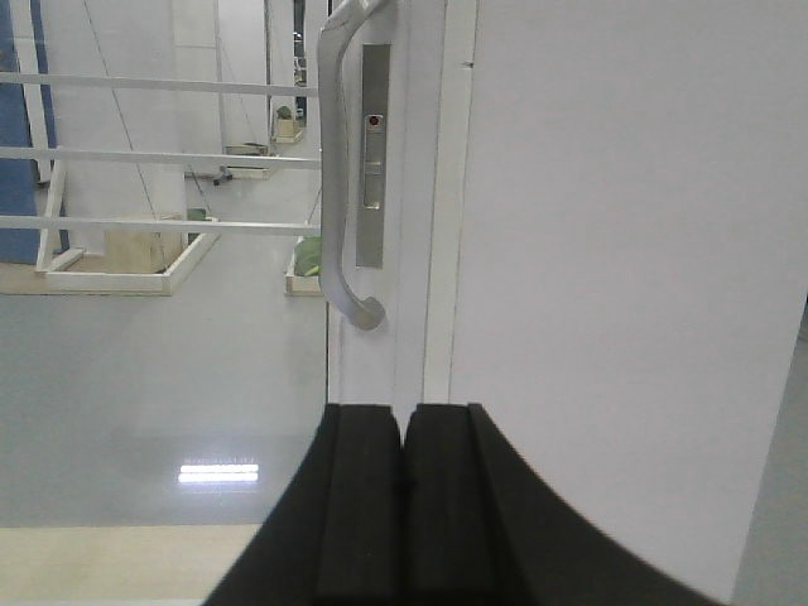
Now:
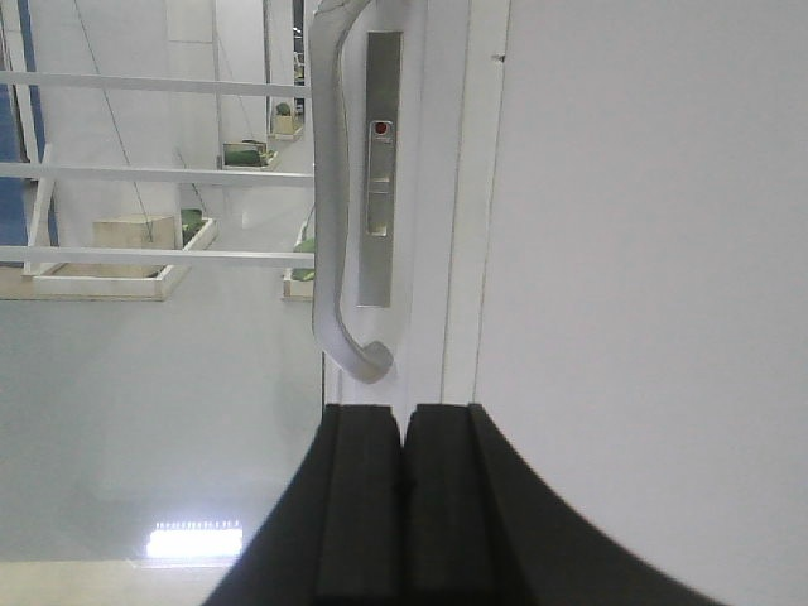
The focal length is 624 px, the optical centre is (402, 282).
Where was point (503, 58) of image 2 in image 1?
[471, 65]
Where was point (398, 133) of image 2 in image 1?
[387, 125]
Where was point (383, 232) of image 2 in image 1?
[376, 206]
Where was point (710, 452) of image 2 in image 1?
[650, 392]
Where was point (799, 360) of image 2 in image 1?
[722, 313]
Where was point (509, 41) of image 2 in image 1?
[476, 50]
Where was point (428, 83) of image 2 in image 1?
[412, 85]
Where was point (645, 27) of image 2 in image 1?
[585, 39]
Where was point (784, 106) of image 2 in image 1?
[700, 102]
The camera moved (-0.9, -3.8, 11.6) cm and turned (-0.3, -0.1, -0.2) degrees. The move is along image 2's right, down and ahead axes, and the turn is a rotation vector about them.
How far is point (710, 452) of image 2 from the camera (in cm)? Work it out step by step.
In image 1: (650, 392)
Lens distortion: small
Corrected for the turn = (650, 392) rotated by (0.3, 0.1, 0.2) degrees = (651, 390)
Disparity in y = 390 - 452 = -62 px
Pixels from centre = 390 - 282 = 108 px
Depth = (focal length * move down - pixels from centre * move ahead) / disparity = (624 * (-3.8) - 108 * 11.6) / (-62) = (-2371.2 - 1252.8) / (-62) = -3624 / (-62) = 58.5 cm
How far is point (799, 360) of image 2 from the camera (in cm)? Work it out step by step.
In image 1: (722, 313)
Lens distortion: small
Corrected for the turn = (722, 313) rotated by (0.3, 0.1, 0.2) degrees = (723, 311)
Disparity in x = 723 - 799 = -76 px
Pixels from centre = 723 - 402 = 321 px
Depth = (focal length * move right - pixels from centre * move ahead) / disparity = (624 * (-0.9) - 321 * 11.6) / (-76) = (-561.6 - 3723.6) / (-76) = -4285.2 / (-76) = 56.4 cm
